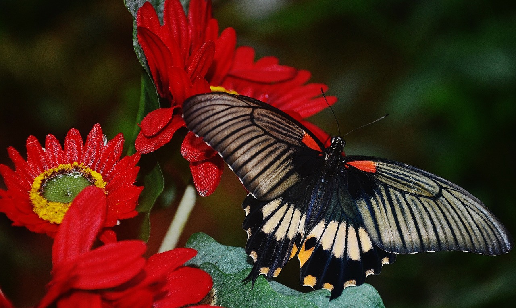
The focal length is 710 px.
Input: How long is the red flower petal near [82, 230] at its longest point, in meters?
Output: 0.025 m end to end.
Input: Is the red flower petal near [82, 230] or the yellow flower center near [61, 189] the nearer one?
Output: It looks like the red flower petal is nearer.
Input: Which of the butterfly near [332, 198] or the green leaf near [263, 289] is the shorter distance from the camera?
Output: The green leaf is the nearer one.
